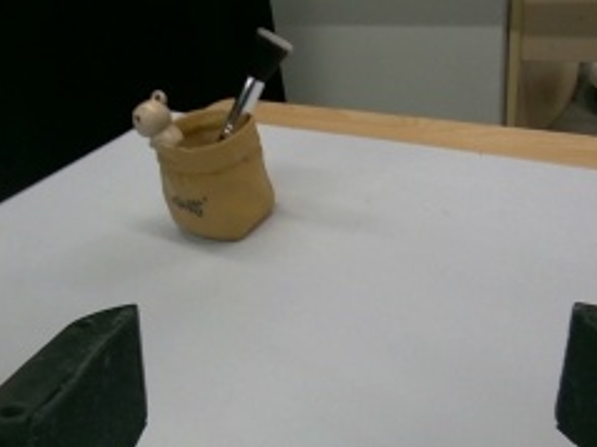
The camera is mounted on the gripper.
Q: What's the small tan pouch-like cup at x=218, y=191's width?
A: 0.078m.
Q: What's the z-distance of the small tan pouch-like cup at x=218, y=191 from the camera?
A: 0.381m.
